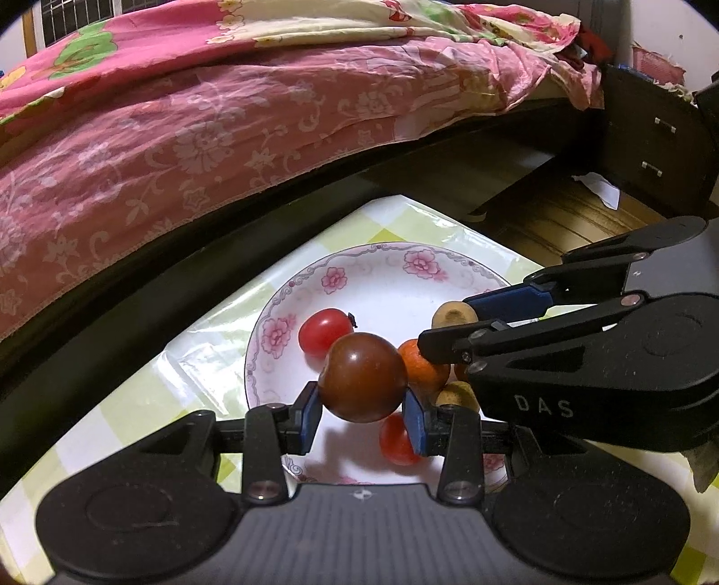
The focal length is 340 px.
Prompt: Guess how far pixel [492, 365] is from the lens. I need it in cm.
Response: around 9.5 cm

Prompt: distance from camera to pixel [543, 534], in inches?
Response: around 1.7 in

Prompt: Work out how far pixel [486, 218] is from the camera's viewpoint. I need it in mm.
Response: around 800 mm

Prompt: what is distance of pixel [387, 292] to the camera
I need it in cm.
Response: around 24.2 cm

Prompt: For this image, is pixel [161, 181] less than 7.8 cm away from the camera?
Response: no

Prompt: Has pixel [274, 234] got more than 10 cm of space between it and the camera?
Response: yes

